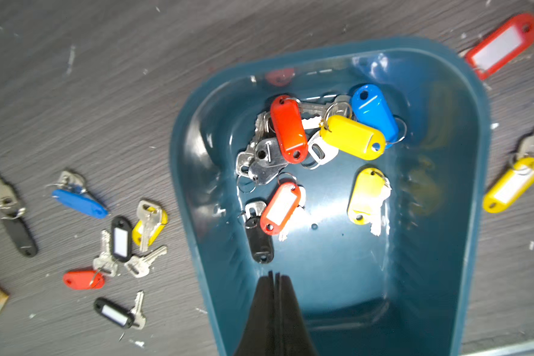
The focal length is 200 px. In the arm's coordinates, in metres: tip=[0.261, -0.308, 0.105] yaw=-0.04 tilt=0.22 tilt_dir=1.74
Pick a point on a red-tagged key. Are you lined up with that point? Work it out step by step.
Red-tagged key: pixel (286, 113)
Going straight down, the gripper lands at: (273, 216)
Gap right in the picture ≈ 0.009 m
Gap up in the picture ≈ 0.075 m
Picture right, in the arm's axes = (cos(yaw), sin(yaw)) = (cos(-0.04), sin(-0.04)) = (0.999, -0.040)
Picture up, in the arm's axes = (-sin(yaw), cos(yaw)) = (0.040, 0.999)
Move = gap right × picture right + gap up × picture up = 0.009 × (0.999, -0.040) + 0.075 × (0.040, 0.999) = (0.012, 0.075) m
New position = tip + move = (0.261, -0.308) + (0.012, 0.075) = (0.273, -0.233) m
Distance to move = √(0.012² + 0.075²) = 0.076 m
Lined up (within 0.02 m)? 0.076 ≥ 0.02, so no
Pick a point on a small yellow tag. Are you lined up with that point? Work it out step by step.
Small yellow tag: pixel (499, 197)
Going straight down, the gripper lands at: (273, 216)
Gap right in the picture ≈ 0.182 m
Gap up in the picture ≈ 0.014 m
Picture right, in the arm's axes = (cos(yaw), sin(yaw)) = (cos(-0.04), sin(-0.04)) = (0.999, -0.040)
Picture up, in the arm's axes = (-sin(yaw), cos(yaw)) = (0.040, 0.999)
Move = gap right × picture right + gap up × picture up = 0.182 × (0.999, -0.040) + 0.014 × (0.040, 0.999) = (0.182, 0.007) m
New position = tip + move = (0.261, -0.308) + (0.182, 0.007) = (0.443, -0.301) m
Distance to move = √(0.182² + 0.007²) = 0.182 m
Lined up (within 0.02 m)? 0.182 ≥ 0.02, so no
